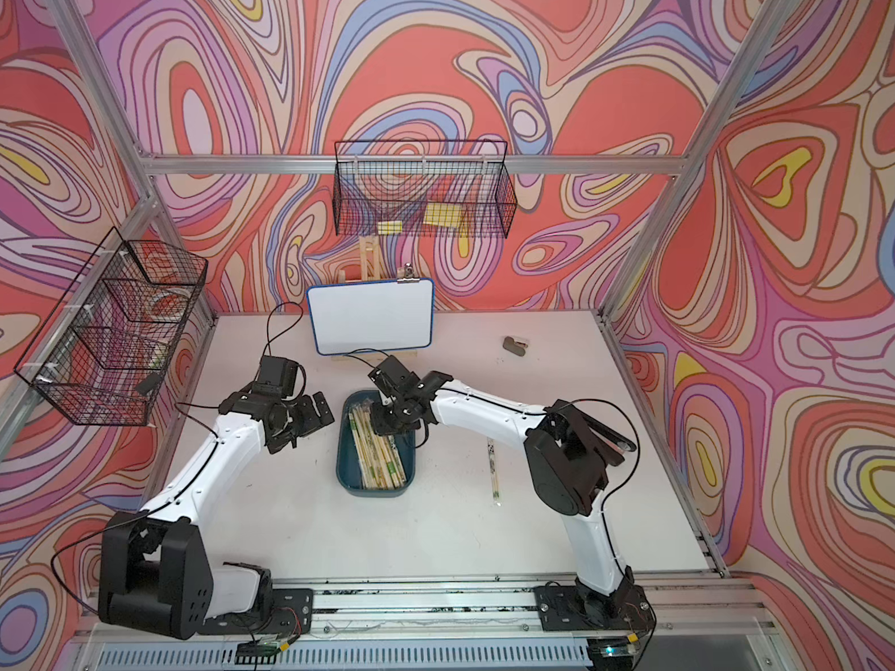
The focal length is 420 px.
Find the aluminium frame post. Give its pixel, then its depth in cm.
(649, 239), 104.9 cm
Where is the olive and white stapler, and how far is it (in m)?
(509, 344), 1.128 m
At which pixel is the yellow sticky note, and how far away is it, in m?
(439, 214), 0.912 m
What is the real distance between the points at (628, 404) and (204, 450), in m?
0.97
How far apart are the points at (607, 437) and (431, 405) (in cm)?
52.0
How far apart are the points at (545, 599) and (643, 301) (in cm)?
77.8
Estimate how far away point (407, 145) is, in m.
0.91
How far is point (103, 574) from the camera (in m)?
0.42
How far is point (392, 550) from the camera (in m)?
0.84
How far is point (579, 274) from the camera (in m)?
1.17
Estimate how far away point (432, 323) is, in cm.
104.2
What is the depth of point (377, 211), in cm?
102.2
